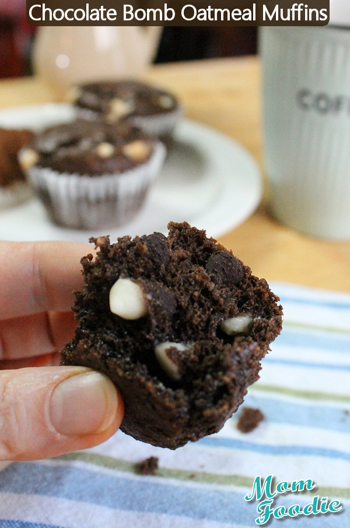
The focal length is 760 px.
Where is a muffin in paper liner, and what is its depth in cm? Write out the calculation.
Pixel: (92, 172)
Edge pixels: (25, 173), (160, 169)
Size in pixels = √((160 − 25)² + (173 − 169)²) = 135 px
Real size ≈ 5.6 cm
Depth = focal length × real size / size in pixels = 760 × 5.6 / 135 = 31.5 cm
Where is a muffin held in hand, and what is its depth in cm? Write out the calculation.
Pixel: (174, 331)
Edge pixels: (137, 236), (210, 432)
Size in pixels = √((210 − 137)² + (432 − 236)²) = 209 px
Real size ≈ 5.2 cm
Depth = focal length × real size / size in pixels = 760 × 5.2 / 209 = 18.9 cm
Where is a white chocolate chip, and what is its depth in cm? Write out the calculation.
Pixel: (127, 299)
Edge pixels: (116, 281), (139, 318)
Size in pixels = √((139 − 116)² + (318 − 281)²) = 44 px
Real size ≈ 1.0 cm
Depth = focal length × real size / size in pixels = 760 × 1.0 / 44 = 17.3 cm
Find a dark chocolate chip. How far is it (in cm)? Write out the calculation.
Pixel: (224, 269)
Edge pixels: (209, 257), (240, 281)
Size in pixels = √((240 − 209)² + (281 − 257)²) = 39 px
Real size ≈ 1.0 cm
Depth = focal length × real size / size in pixels = 760 × 1.0 / 39 = 19.5 cm
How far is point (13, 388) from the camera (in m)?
0.186
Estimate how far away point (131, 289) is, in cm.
18.3
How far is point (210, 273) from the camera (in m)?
0.192
